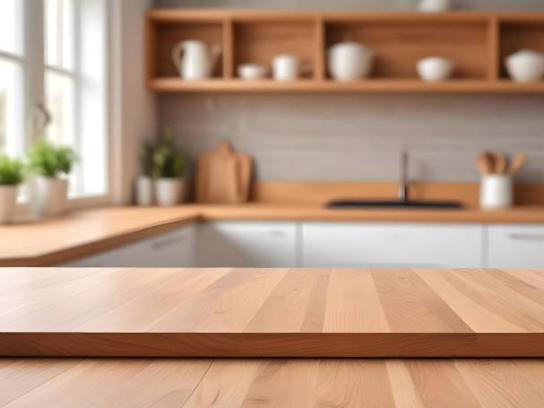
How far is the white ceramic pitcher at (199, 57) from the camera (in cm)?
391.8
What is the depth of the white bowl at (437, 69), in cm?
381.8
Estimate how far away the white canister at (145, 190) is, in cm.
389.9
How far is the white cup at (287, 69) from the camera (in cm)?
386.7
